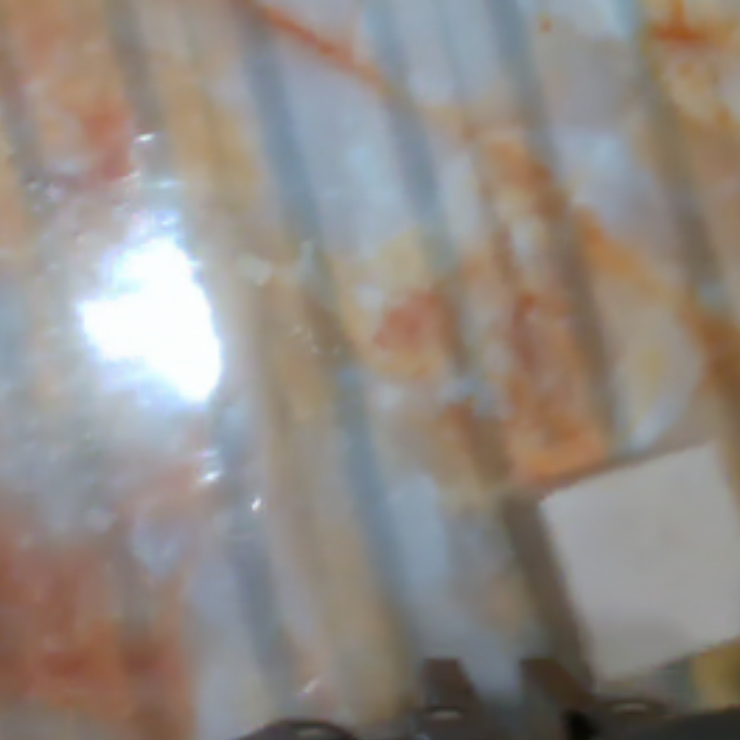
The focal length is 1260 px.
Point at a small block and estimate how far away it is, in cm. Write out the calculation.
Pixel: (654, 553)
Edges: (625, 467), (691, 651)
Apparent span = sqrt((691 - 625)^2 + (651 - 467)^2) = 195 px
Actual span ≈ 5.9 cm
Distance from the camera = focal length * actual span / apparent span = 1260 * 5.9 / 195 = 38.1 cm
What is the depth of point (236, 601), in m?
0.441
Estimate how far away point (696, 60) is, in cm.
46.2
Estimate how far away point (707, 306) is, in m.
0.455
